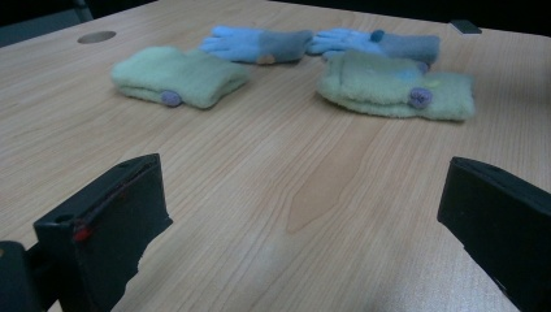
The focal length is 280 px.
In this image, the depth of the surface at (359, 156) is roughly 18.5 cm.
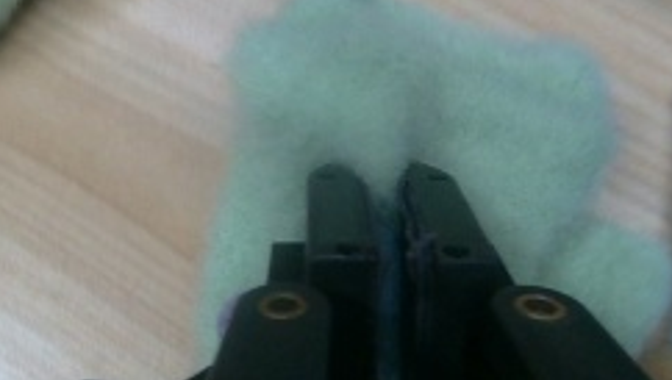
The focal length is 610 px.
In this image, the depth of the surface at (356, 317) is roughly 7.0 cm.
